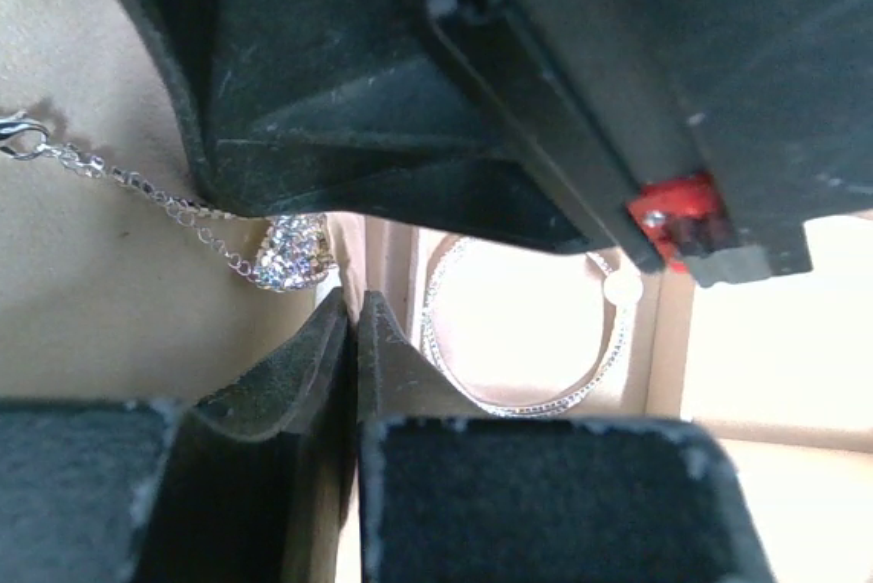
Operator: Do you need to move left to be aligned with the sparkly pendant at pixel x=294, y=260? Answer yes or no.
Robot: Yes.
